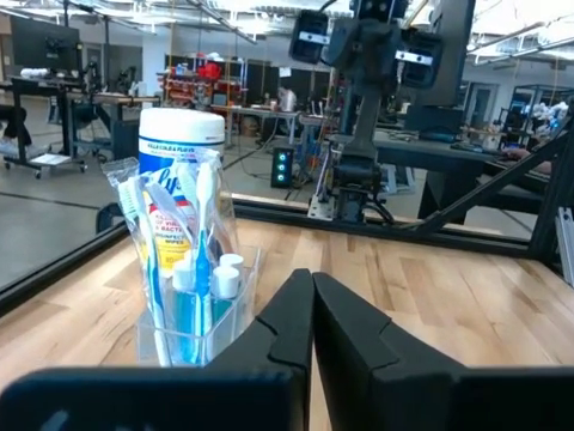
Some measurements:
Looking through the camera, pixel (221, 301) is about 32.4 cm away.
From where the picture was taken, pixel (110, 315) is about 38.4 cm away.
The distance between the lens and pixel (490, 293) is 56.1 cm.
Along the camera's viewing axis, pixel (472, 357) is 41.4 cm out.
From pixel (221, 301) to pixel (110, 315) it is 14.0 cm.
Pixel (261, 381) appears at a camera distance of 3.5 cm.
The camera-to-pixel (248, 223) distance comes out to 71.1 cm.
